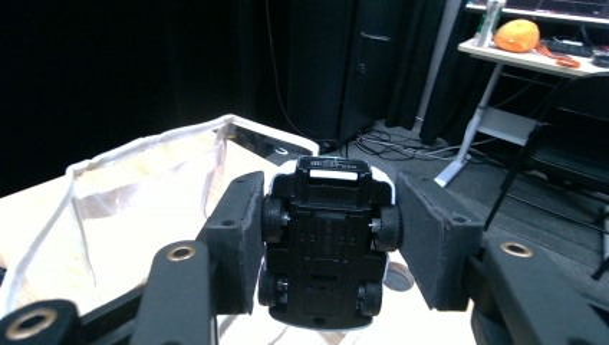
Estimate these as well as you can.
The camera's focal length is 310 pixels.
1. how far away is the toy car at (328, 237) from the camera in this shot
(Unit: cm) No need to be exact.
9
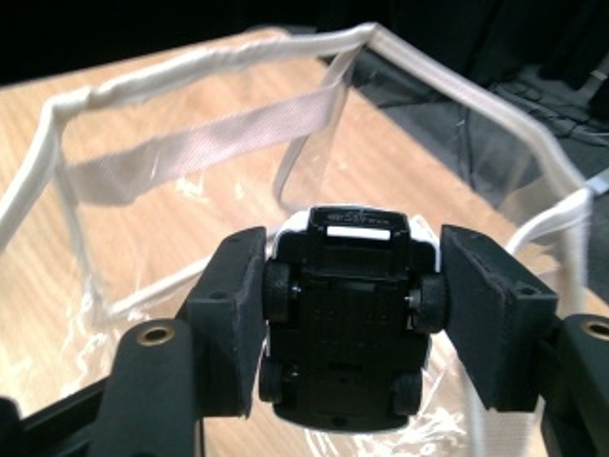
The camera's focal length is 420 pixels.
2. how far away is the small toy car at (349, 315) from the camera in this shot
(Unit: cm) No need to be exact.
9
